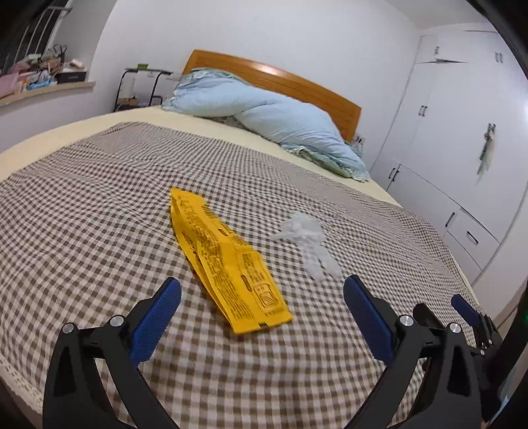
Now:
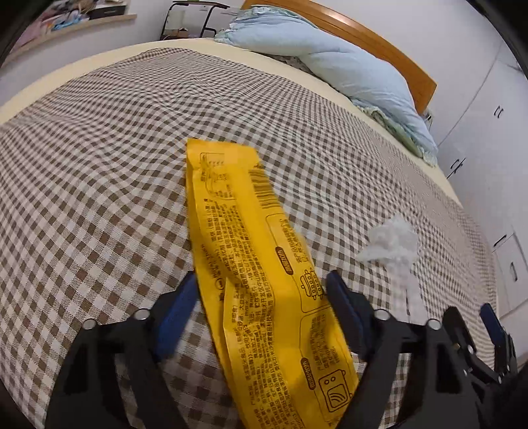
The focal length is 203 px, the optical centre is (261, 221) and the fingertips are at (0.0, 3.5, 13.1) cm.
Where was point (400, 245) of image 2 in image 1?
[304, 228]
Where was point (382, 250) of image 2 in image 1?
[290, 233]
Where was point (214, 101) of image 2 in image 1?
[174, 167]
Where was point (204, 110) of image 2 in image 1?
[170, 173]
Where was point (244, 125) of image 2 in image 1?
[195, 180]
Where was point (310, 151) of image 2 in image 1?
[239, 190]
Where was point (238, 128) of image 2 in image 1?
[192, 182]
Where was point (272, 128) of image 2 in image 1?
[213, 180]
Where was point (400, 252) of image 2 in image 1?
[304, 232]
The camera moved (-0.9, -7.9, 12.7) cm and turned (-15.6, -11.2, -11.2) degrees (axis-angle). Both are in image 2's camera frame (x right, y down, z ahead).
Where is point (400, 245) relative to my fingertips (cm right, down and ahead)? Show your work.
Match in image 1: (304, 228)
Lens distortion: significant, but it mostly cancels in the depth
Without the rotation = (304, 228) rotated by (15.6, 11.2, 11.2) degrees = (353, 184)
Shift in y = 184 - 245 = -61 px
Pixels from centre = 184 - 221 = -37 px
Depth = (focal length × move down - pixels from centre × move ahead) / shift = (203 × (-7.9) - (-37) × 12.7) / (-61) = (-1603.7 - (-469.9)) / (-61) = -1133.8 / (-61) = 18.6 cm
Right of the camera ≈ 15.4 cm
Down from the camera ≈ 2.6 cm
From the fingertips = (right, down, depth) - fingertips = (15.4, 2.6, 18.6) - (0.0, 3.5, 13.1) = (15.4, -0.9, 5.5) cm
Between the fingers? no
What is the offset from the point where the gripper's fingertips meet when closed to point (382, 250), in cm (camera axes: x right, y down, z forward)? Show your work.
Match in image 1: (290, 233)
Lens distortion: too large to triangulate
Depth by eye ≈ 17.9 cm
Right of the camera ≈ 12.3 cm
Down from the camera ≈ 3.0 cm
From the fingertips = (right, down, depth) - fingertips = (12.3, 3.0, 17.9) - (0.0, 3.5, 13.1) = (12.3, -0.5, 4.8) cm
Between the fingers? no
